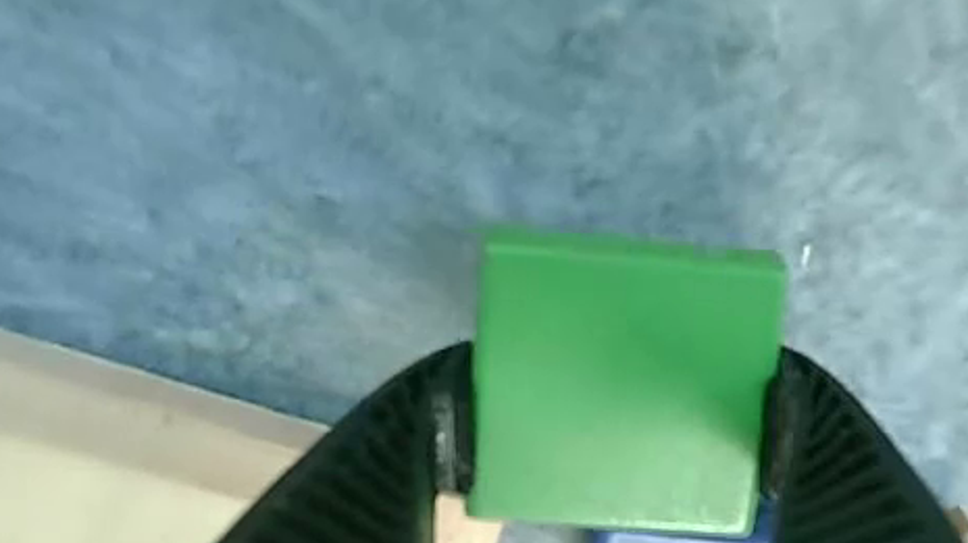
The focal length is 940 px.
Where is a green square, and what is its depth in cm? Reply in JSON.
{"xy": [623, 354], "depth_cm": 11.0}
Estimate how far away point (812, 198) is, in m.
0.14
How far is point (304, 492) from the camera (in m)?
0.09
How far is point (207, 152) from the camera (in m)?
0.13
